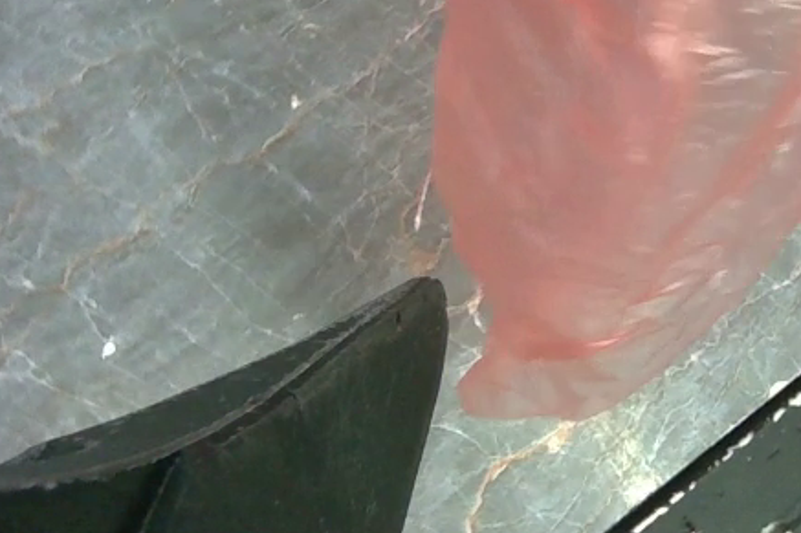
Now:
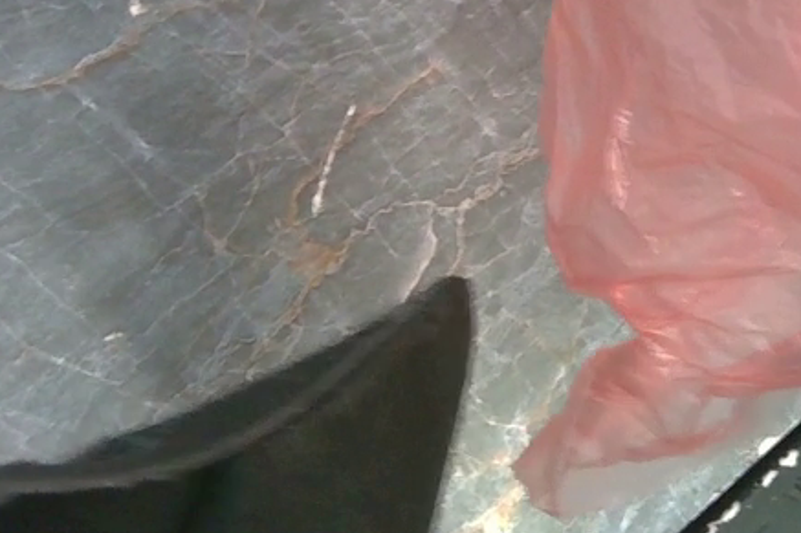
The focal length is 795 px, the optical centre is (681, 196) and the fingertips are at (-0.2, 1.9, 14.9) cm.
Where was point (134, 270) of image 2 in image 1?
[307, 273]
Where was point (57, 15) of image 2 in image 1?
[251, 114]
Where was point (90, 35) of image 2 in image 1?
[270, 124]
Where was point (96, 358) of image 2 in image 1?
[289, 329]
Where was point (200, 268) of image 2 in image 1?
[346, 270]
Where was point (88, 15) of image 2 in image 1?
[268, 112]
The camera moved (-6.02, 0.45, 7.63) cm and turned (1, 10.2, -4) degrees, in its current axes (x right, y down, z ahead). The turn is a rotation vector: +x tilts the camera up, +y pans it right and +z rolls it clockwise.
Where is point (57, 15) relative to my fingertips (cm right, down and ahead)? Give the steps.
Same point in image 1: (251, 114)
Lens distortion: small
With the camera's turn undone = (251, 114) rotated by (-1, -10.2, 4) degrees = (55, 80)
Disparity in y = 80 − 15 = 65 px
Pixels from centre = 80 − 196 = -116 px
Depth = (focal length × move down − pixels from centre × move ahead) / disparity = (795 × 0.45 − (-116) × 7.63) / 65 = (357.75 − (-885.08)) / 65 = 1242.83 / 65 = 19.1 cm
Right of the camera ≈ -15.2 cm
Down from the camera ≈ -4.4 cm
From the fingertips = (right, down, depth) − fingertips = (-15.2, -4.4, 19.1) − (-0.2, 1.9, 14.9) = (-15.0, -6.3, 4.2) cm
Would closing now pinch that exact spot? no
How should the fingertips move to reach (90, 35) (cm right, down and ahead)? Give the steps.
Same point in image 1: (270, 124)
Lens distortion: small
With the camera's turn undone = (270, 124) rotated by (-1, -10.2, 4) degrees = (78, 93)
Disparity in y = 93 − 35 = 58 px
Pixels from centre = 93 − 196 = -103 px
Depth = (focal length × move down − pixels from centre × move ahead) / disparity = (795 × 0.45 − (-103) × 7.63) / 58 = (357.75 − (-785.89)) / 58 = 1143.64 / 58 = 19.7 cm
Right of the camera ≈ -14.8 cm
Down from the camera ≈ -4.1 cm
From the fingertips = (right, down, depth) − fingertips = (-14.8, -4.1, 19.7) − (-0.2, 1.9, 14.9) = (-14.6, -6.0, 4.8) cm
Would closing now pinch that exact spot? no
